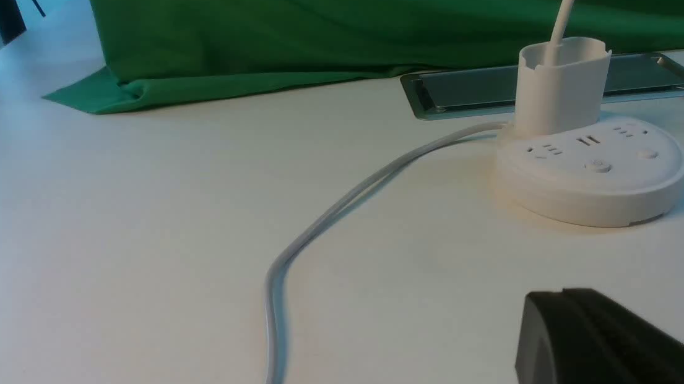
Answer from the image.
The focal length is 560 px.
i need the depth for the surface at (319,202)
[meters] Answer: ~0.408 meters
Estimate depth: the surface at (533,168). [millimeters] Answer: ~374 millimeters
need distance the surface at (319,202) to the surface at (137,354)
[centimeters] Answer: ~16.2 centimeters
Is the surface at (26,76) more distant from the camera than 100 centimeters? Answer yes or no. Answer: No
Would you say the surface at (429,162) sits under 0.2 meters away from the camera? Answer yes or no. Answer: No
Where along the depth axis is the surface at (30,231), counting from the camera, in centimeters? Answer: ~40.4 centimeters
